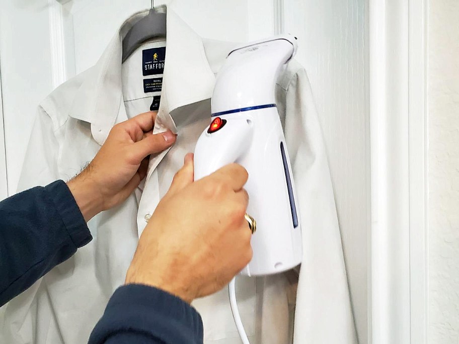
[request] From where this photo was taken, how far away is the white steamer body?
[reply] Approx. 24.0 in.
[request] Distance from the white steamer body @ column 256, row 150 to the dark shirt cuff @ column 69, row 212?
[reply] Approx. 11.1 in.
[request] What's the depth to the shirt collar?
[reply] Approx. 27.2 in.
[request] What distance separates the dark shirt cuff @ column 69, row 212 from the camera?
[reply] Approx. 28.2 in.
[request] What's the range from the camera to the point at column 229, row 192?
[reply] Approx. 22.0 in.
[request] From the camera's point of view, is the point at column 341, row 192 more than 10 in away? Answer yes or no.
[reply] Yes.
